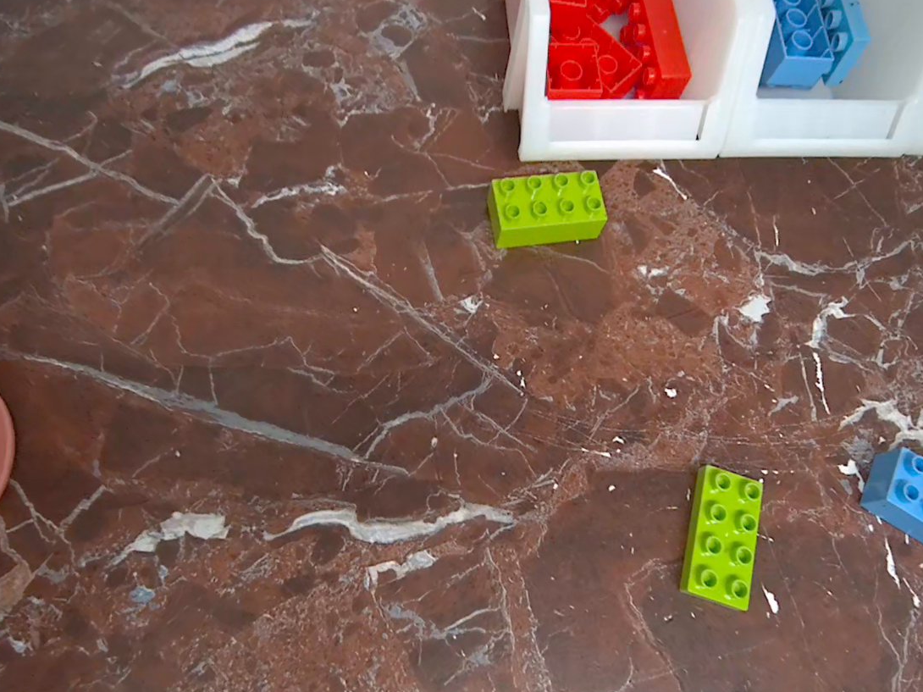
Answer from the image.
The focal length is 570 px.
Of the blue lego at (x=916, y=495) or the lime green lego at (x=544, y=209), which would a left-moving sweep hit last?
Answer:
The lime green lego.
If the green brick at (x=718, y=566) is to end up where the blue lego at (x=916, y=495) is now, must it go left or right in the camera view?
Answer:
Right.
With only leftward moves allowed in the camera's view, which of the lime green lego at (x=544, y=209) or the green brick at (x=718, y=566) should be moved to close the gap between them?
Answer:
The green brick.
Sweeping a ruler's edge top-to-bottom across the picture, which object does it meet first, the blue lego at (x=916, y=495) or the lime green lego at (x=544, y=209)?
Answer:
The lime green lego.
